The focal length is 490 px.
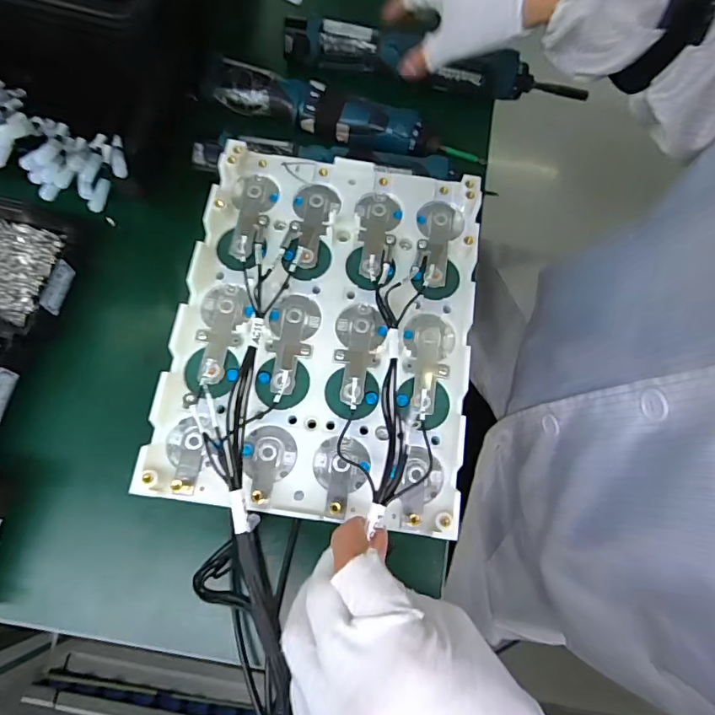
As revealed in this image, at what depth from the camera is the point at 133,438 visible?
1.455 feet

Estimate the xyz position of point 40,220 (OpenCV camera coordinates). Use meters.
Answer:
(-0.272, -0.117, 0.419)

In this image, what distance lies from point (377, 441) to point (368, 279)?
10.3 centimetres

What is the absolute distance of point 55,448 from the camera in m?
0.42

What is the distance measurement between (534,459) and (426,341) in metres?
0.20

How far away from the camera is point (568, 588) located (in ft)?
1.33

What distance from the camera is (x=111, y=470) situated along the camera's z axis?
433mm

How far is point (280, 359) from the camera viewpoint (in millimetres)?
296

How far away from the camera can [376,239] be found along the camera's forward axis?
0.32 metres

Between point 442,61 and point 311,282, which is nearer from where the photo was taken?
point 311,282

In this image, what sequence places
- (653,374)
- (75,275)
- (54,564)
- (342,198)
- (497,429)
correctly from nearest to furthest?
(653,374) < (342,198) < (54,564) < (75,275) < (497,429)

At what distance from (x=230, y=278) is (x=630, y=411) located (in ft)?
0.88

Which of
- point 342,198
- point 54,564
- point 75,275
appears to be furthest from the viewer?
point 75,275

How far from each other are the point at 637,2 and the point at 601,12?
0.096ft

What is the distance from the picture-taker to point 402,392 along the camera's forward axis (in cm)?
29.4

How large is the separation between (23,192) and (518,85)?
492 millimetres

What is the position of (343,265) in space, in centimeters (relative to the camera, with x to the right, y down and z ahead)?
(-0.9, -6.0, 31.8)

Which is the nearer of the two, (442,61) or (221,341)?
(221,341)

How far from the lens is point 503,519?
50.4cm

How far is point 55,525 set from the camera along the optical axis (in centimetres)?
40.9

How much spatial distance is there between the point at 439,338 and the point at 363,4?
0.42 m

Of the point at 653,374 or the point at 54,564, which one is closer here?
the point at 653,374

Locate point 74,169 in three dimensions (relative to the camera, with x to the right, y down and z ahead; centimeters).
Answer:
(-21.7, -14.4, 37.6)
